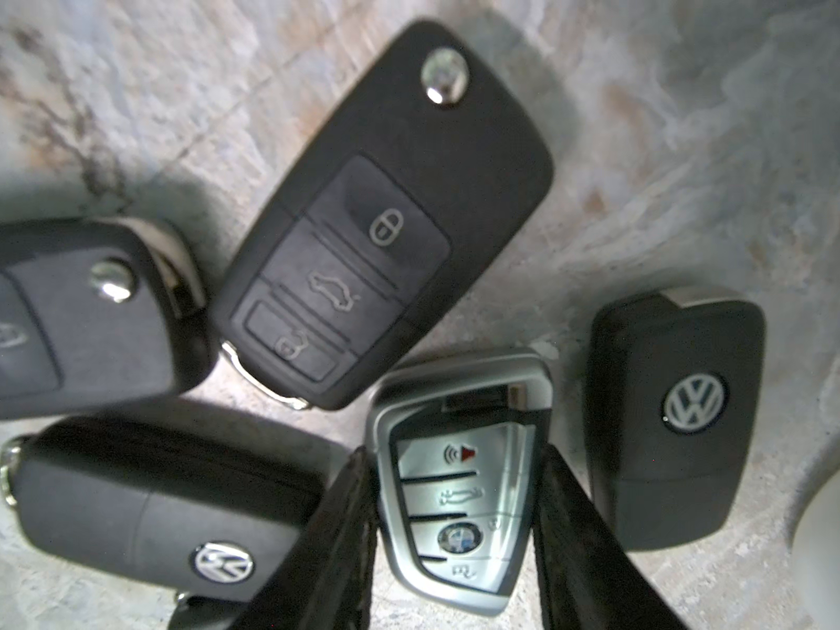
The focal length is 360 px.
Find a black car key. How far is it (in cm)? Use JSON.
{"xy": [679, 342], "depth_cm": 7.1}
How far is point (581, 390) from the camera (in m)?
0.088
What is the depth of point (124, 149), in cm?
6.7
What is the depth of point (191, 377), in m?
0.067
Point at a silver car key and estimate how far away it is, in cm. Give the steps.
Location: (461, 412)
Edge pixels: (374, 458), (534, 487)
Size in the image = √((534 - 374)² + (487 - 458)²) = 163 px
Actual size ≈ 3.7 cm
Depth = focal length · actual size / size in the image = 360 · 3.7 / 163 = 8.2 cm
